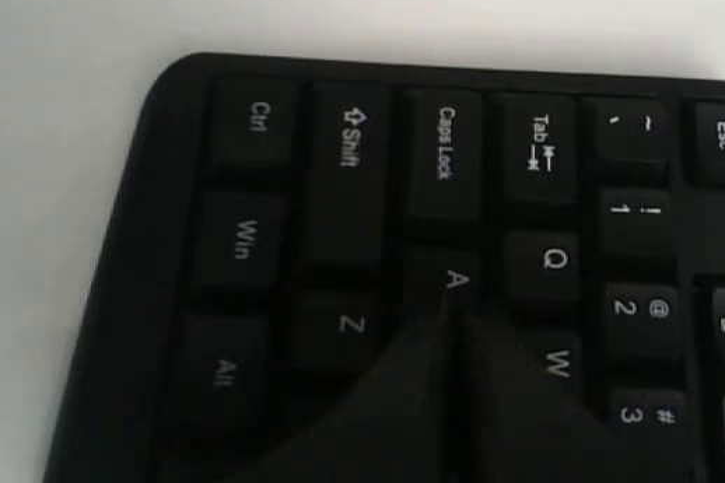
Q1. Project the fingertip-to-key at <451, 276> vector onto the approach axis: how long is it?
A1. 1.5cm

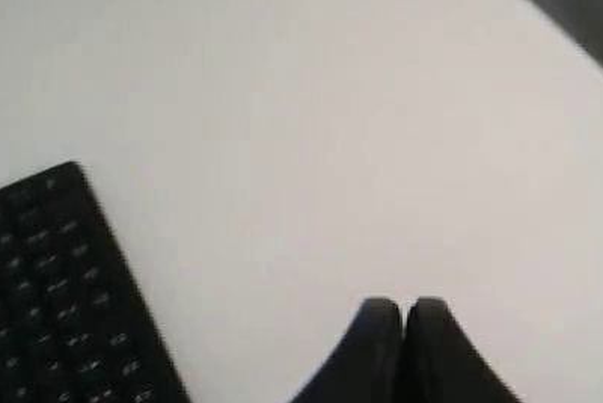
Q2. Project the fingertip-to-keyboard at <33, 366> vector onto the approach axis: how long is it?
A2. 25.2cm

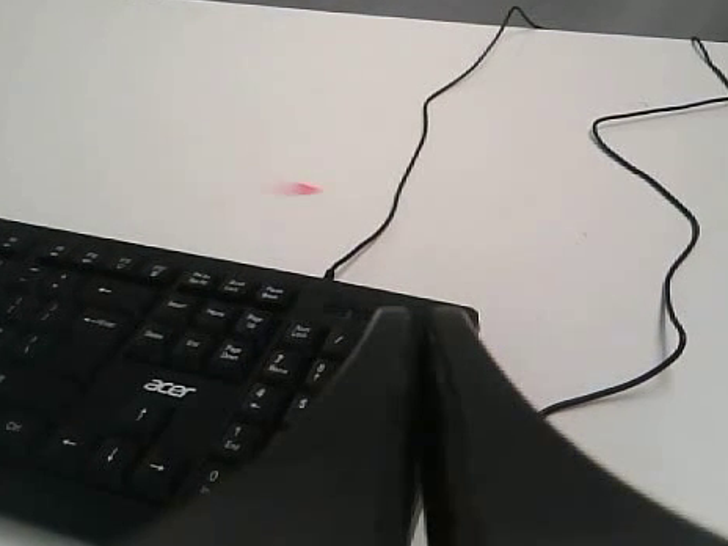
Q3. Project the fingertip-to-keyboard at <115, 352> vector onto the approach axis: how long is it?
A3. 18.8cm

